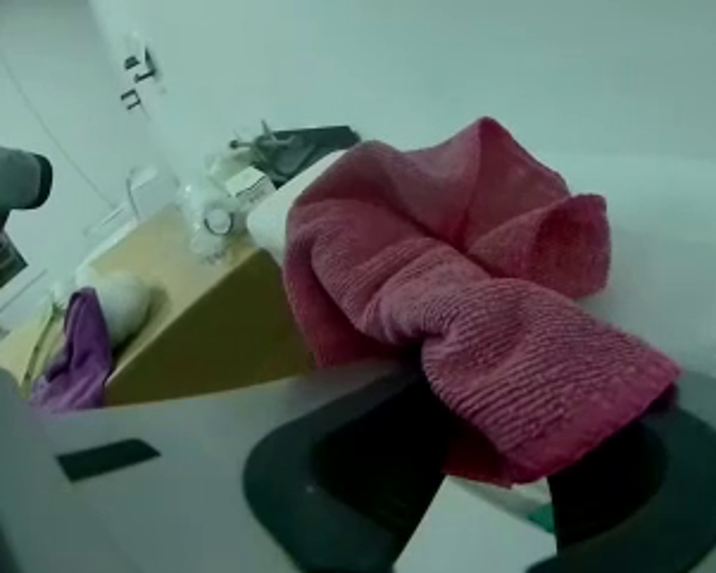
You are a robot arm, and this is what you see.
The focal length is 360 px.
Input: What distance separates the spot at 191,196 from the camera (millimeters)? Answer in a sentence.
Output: The depth of the spot at 191,196 is 701 millimeters.
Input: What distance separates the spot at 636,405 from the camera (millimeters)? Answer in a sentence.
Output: The depth of the spot at 636,405 is 58 millimeters.
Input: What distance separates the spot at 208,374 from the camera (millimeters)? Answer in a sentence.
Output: The depth of the spot at 208,374 is 484 millimeters.
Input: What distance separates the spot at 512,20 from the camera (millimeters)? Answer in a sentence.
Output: The depth of the spot at 512,20 is 214 millimeters.
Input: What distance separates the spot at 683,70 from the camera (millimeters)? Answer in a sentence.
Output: The depth of the spot at 683,70 is 141 millimeters.
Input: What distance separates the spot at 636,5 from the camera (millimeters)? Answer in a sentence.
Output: The depth of the spot at 636,5 is 135 millimeters.
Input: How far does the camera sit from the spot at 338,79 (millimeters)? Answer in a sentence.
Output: The distance from the camera to the spot at 338,79 is 450 millimeters.
